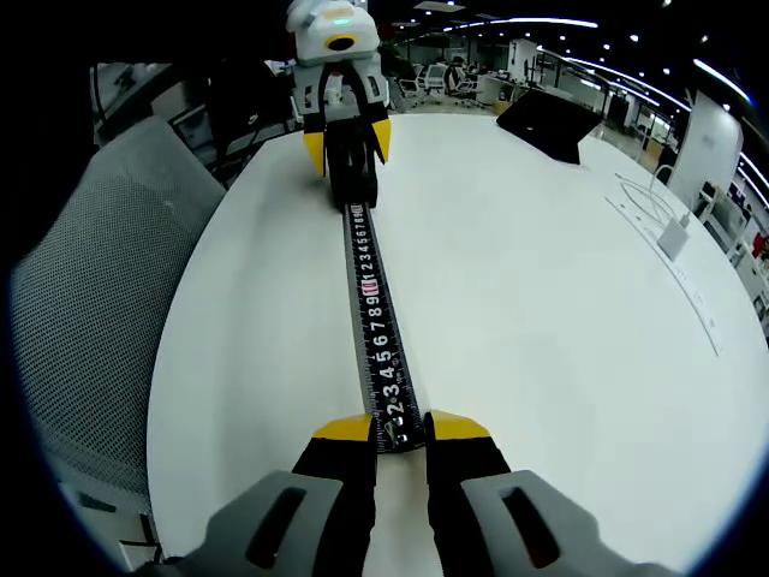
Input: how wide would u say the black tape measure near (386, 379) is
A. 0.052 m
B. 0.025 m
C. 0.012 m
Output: B
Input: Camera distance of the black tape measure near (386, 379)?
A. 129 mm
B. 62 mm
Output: A
